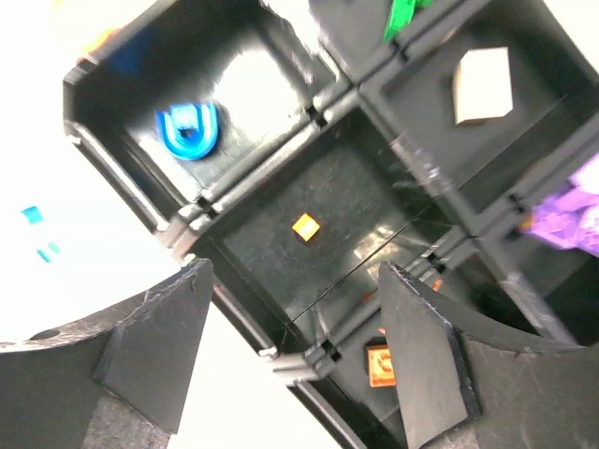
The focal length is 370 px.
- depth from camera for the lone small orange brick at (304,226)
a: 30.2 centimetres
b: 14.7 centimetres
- a
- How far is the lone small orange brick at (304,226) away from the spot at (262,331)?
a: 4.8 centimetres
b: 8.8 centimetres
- b
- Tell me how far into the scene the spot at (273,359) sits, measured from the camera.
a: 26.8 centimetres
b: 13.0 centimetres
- a
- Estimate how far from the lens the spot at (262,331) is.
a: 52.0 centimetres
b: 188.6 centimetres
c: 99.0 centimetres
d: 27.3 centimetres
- d
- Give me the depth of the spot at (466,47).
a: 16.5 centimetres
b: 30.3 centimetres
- b
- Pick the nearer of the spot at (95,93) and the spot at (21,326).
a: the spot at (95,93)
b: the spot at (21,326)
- a
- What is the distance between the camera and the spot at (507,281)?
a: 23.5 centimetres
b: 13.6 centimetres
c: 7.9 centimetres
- a
